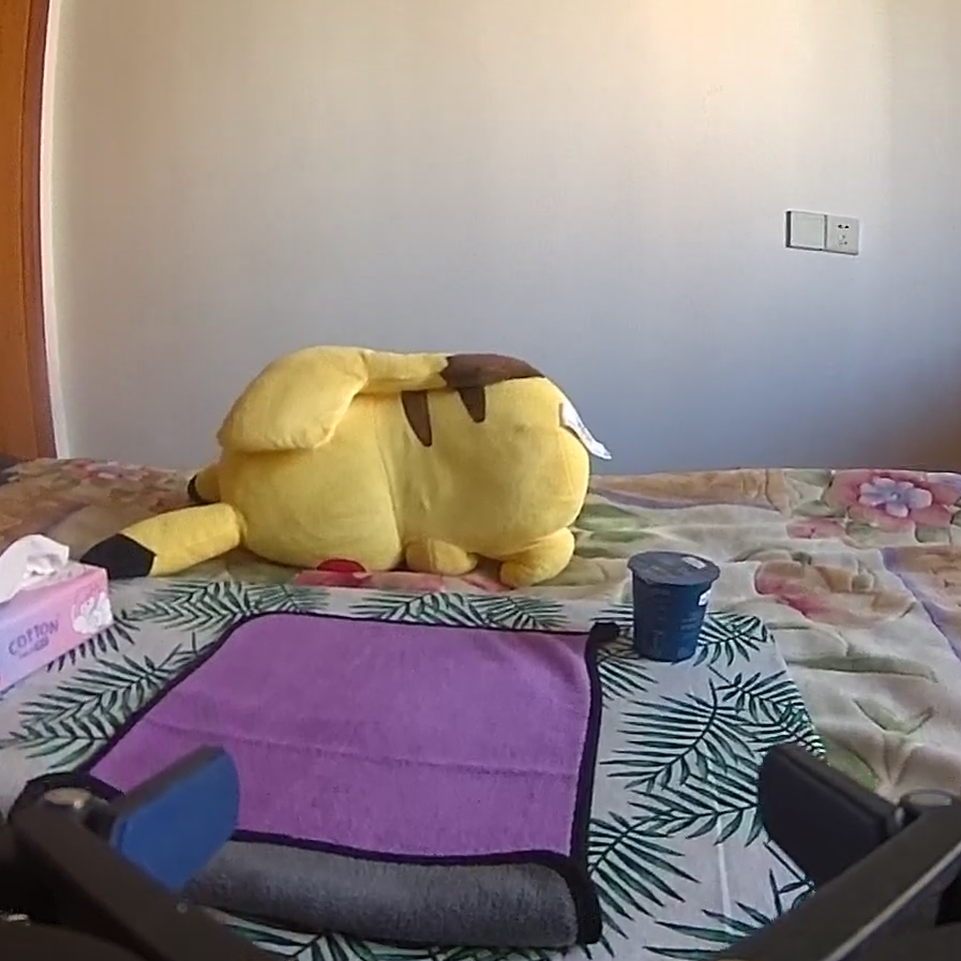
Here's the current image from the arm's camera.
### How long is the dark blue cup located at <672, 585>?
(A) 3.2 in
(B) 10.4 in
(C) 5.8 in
(A)

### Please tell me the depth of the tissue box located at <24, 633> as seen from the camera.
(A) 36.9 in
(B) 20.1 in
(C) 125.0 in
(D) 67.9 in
(B)

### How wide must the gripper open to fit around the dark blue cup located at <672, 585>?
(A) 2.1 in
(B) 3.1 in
(A)

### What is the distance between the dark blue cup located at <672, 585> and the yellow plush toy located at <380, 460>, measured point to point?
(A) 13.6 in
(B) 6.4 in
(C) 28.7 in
(A)

